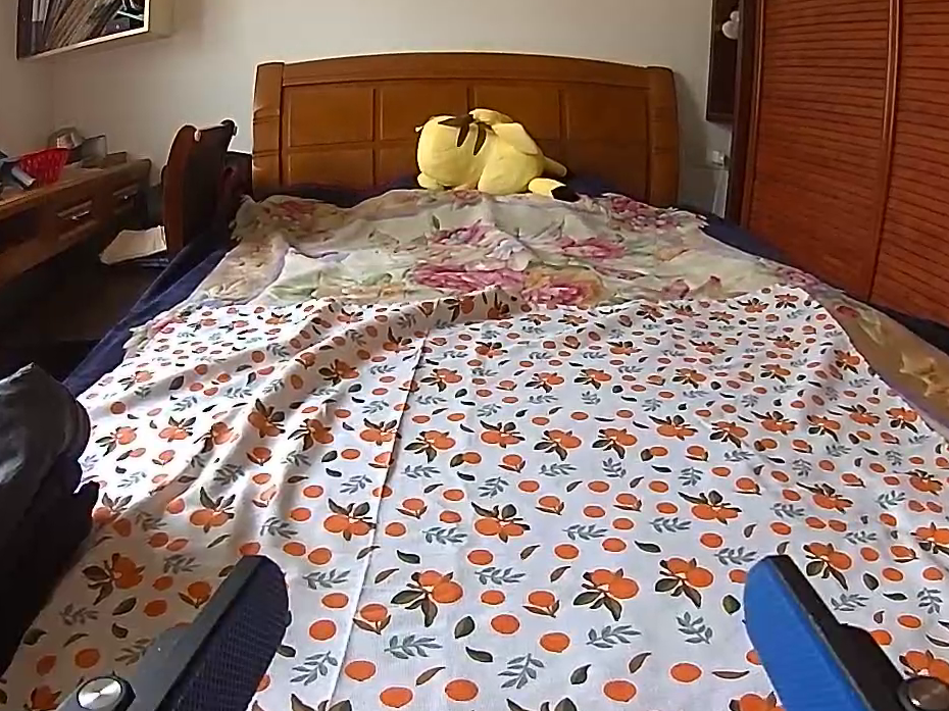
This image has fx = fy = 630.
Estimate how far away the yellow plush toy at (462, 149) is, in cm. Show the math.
Actual span ≈ 37.0 cm
Edge pixels: (417, 147), (543, 154)
Span in pixels = sqrt((543 - 417)^2 + (154 - 147)^2) = 126 px
Depth = focal length * actual span / span in pixels = 630 * 37.0 / 126 = 185.0 cm
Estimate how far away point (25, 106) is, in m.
1.494
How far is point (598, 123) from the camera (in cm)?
195.8
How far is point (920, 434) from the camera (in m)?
0.663
